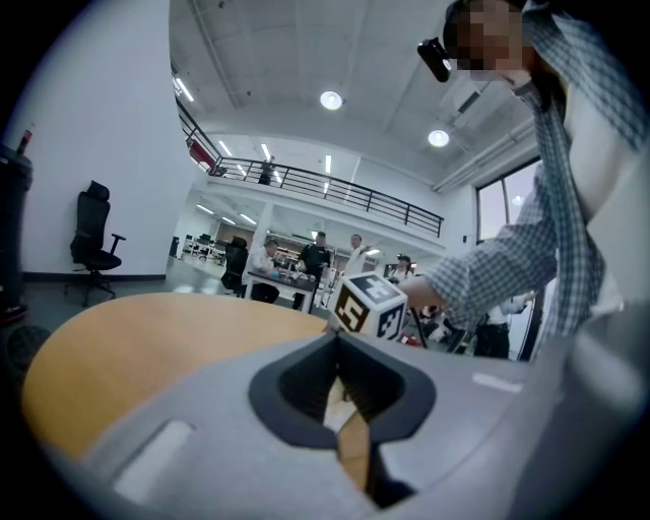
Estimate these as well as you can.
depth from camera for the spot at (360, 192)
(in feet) 13.0 feet
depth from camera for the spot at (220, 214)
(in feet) 17.0 feet
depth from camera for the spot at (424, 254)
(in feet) 14.4 feet
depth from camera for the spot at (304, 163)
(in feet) 18.0 feet
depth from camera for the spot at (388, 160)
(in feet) 13.0 feet
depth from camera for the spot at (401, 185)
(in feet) 13.6 feet
